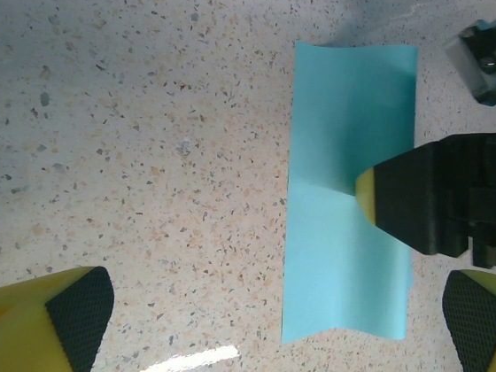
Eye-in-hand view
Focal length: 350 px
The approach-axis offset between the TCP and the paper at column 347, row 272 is twelve centimetres.
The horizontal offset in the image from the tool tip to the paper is five centimetres right.
